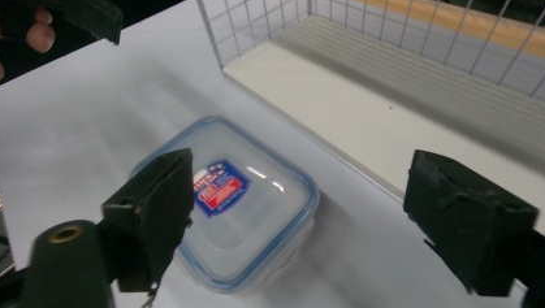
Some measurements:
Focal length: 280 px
[INFO] lens-to-spot at (501, 221) distance: 2.4 inches
[INFO] the spot at (9, 156) depth value: 12.1 inches
[INFO] the spot at (517, 31) depth value: 12.1 inches
[INFO] proximity winner the spot at (519, 129) vs the spot at (122, 256): the spot at (122, 256)
[INFO] measured depth of the spot at (479, 66): 11.0 inches
[INFO] camera depth of the spot at (359, 81): 11.4 inches
